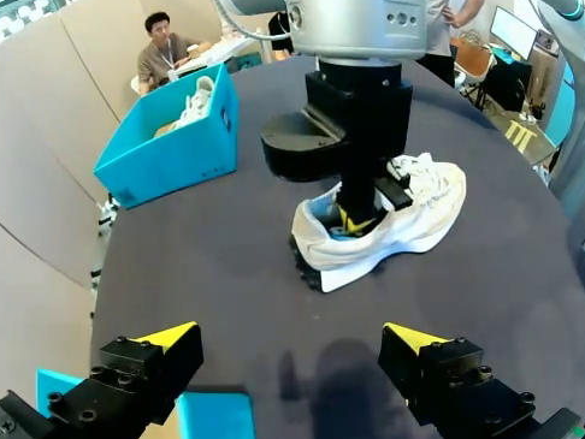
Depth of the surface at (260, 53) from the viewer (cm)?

approx. 189.3 cm

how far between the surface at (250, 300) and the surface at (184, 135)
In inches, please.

approx. 12.2 in

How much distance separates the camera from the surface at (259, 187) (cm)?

approx. 46.8 cm

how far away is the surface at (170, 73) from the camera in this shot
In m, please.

approx. 1.469 m

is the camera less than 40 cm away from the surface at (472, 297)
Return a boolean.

true

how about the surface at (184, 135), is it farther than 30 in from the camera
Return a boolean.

false

